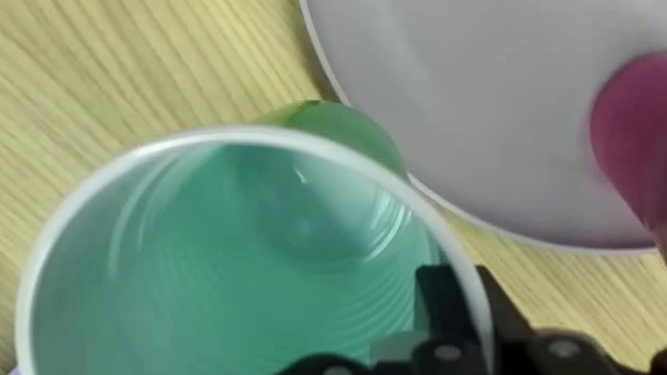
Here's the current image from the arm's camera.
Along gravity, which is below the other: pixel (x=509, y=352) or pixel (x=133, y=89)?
Pixel (x=133, y=89)
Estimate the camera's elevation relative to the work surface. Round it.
0.31 meters
